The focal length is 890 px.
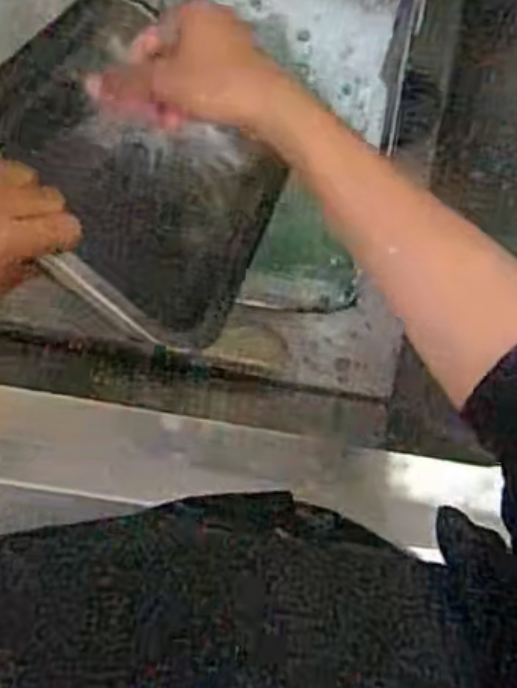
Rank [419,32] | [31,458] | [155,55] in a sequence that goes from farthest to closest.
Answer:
1. [419,32]
2. [31,458]
3. [155,55]

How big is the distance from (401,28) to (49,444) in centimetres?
51.2

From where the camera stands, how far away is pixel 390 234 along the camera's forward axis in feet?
1.420

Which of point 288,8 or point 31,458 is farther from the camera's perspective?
point 288,8

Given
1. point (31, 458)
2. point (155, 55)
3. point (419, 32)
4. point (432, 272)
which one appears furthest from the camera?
point (419, 32)

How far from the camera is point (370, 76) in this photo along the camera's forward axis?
0.817 metres

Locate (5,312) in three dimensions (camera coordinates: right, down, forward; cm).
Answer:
(-21.9, -2.8, 79.0)

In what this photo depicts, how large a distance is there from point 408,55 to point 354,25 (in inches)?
2.35

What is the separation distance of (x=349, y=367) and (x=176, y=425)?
34.1 cm

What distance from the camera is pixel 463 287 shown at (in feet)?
1.372

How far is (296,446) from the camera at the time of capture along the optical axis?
578 millimetres

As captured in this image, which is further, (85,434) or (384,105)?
(384,105)

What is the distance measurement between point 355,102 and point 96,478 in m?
0.440

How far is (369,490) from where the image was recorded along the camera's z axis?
22.65 inches

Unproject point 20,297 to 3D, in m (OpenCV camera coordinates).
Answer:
(-0.206, -0.041, 0.789)

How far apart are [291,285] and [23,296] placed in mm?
243

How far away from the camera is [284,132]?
465 mm

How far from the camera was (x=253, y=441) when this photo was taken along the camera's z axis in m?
0.573

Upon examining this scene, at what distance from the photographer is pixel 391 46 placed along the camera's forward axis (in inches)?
32.20

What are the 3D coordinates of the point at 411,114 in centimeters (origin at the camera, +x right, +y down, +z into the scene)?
(14.9, -22.2, 84.4)

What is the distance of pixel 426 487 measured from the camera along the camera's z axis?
57.8 cm

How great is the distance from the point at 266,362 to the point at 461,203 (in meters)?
0.236

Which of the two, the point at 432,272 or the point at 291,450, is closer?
the point at 432,272
